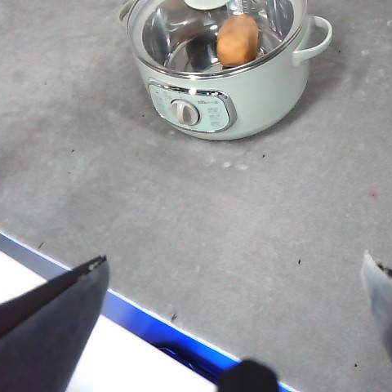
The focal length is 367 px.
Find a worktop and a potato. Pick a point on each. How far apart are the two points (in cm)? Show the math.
Worktop: at (319, 205), depth: about 47.8 cm
Potato: at (237, 39), depth: about 50.9 cm
Offset in the image plane: about 25.1 cm
Depth offset = 50.9 - 47.8 = 3.1 cm
Total distance = sqrt(offset in the image plane^2 + depth offset^2) = sqrt(25.1^2 + 3.1^2) = 25.3 cm
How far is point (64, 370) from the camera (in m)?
0.10
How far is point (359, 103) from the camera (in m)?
0.55
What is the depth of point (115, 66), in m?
0.66
